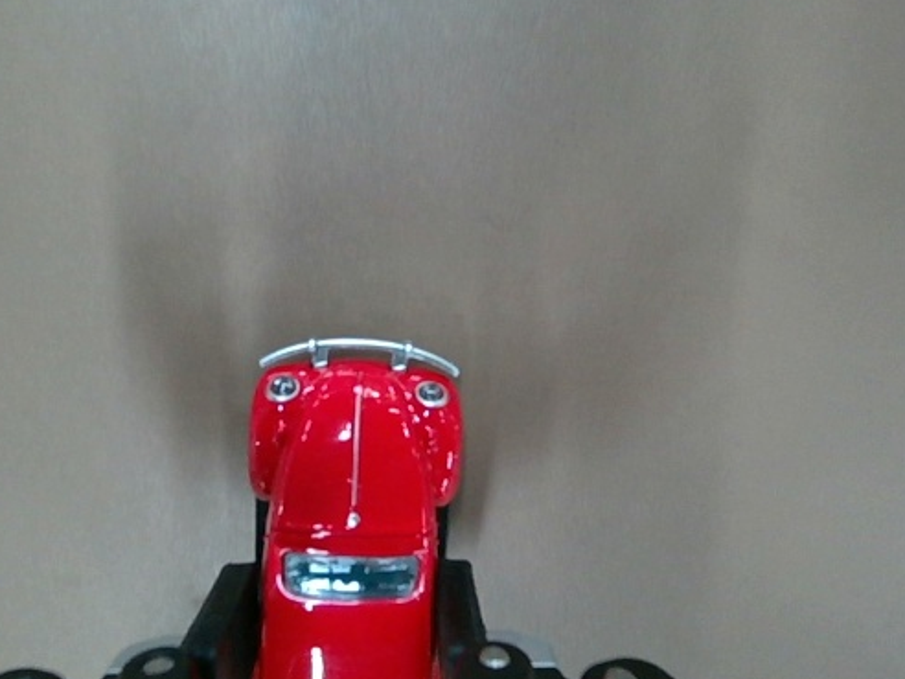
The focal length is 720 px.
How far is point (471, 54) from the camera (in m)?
0.15
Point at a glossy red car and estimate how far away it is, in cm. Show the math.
Pixel: (355, 429)
Edges: (263, 551), (438, 554)
Span in pixels = √((438 - 263)² + (554 - 551)²) = 175 px
Real span ≈ 3.3 cm
Depth = focal length · real span / span in pixels = 720 · 3.3 / 175 = 13.6 cm
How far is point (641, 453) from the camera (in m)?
0.17
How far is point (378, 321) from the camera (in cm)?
16.0
